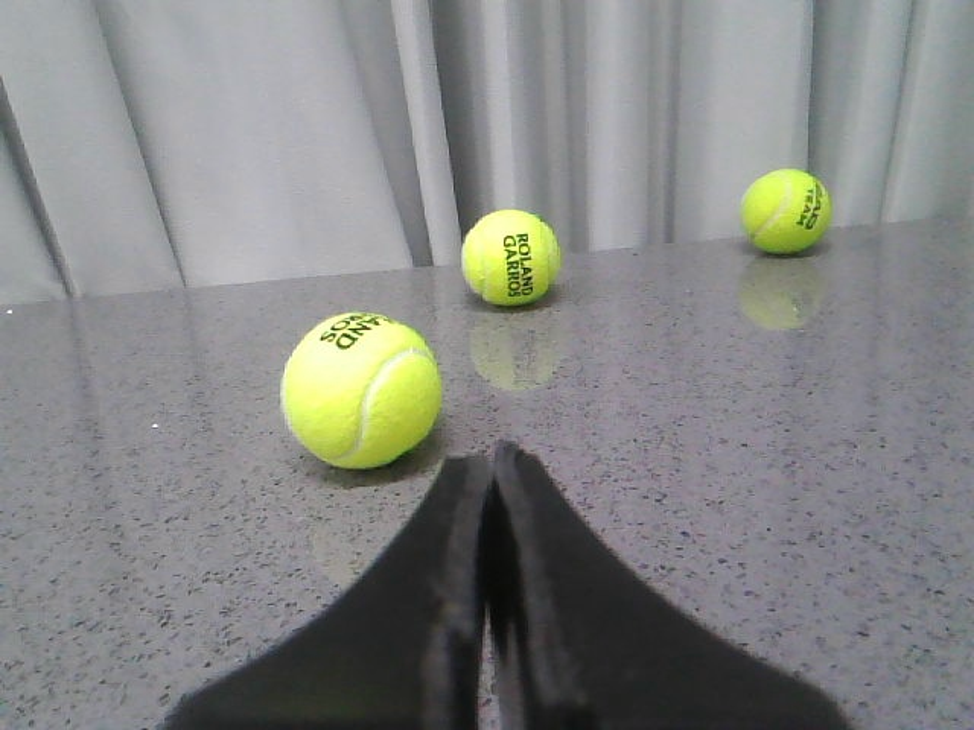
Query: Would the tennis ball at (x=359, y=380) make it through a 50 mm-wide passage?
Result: No.
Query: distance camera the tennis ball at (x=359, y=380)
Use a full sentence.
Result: The picture puts the tennis ball at (x=359, y=380) at a depth of 301 mm.
